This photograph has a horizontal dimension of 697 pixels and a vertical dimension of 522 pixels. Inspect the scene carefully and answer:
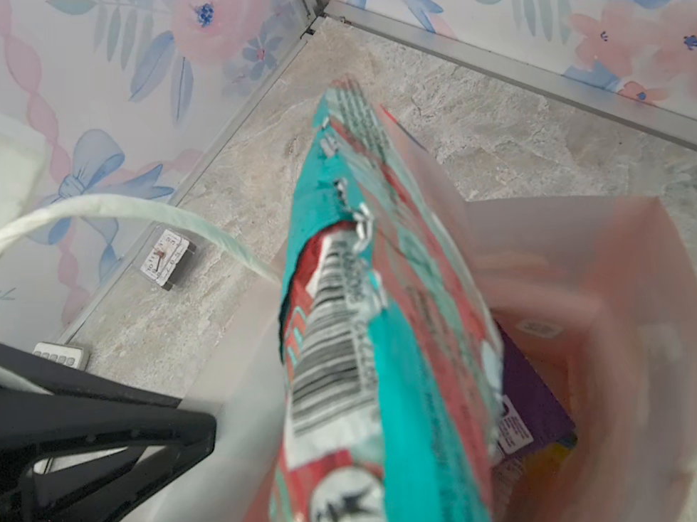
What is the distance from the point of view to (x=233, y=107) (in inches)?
26.12

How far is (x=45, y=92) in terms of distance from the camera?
473 mm

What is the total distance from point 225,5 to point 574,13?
39.7 centimetres

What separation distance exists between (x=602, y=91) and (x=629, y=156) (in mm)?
83

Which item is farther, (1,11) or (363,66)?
(363,66)

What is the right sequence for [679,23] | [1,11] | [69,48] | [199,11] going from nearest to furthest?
[679,23]
[1,11]
[69,48]
[199,11]

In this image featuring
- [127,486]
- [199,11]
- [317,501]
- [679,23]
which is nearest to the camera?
[317,501]

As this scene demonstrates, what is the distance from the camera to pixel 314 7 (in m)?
0.65

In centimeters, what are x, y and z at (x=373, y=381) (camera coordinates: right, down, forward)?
(0.3, 1.6, 7.1)

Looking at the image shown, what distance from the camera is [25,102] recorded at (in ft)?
1.52

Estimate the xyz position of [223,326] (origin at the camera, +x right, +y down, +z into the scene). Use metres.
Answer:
(-0.132, 0.063, 0.495)

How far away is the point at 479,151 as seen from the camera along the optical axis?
476 mm

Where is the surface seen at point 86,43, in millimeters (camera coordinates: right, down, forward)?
(-276, -214, 483)

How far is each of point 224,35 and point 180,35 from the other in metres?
0.06

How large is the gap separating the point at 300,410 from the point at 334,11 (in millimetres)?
659

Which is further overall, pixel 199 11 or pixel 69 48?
pixel 199 11

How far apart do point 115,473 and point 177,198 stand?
0.50 m

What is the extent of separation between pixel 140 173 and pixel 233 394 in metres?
0.49

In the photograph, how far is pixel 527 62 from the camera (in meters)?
0.51

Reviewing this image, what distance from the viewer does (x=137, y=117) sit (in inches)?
22.10

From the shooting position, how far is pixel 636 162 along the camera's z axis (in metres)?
0.43

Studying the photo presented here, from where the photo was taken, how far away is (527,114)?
1.558ft

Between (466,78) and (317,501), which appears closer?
(317,501)
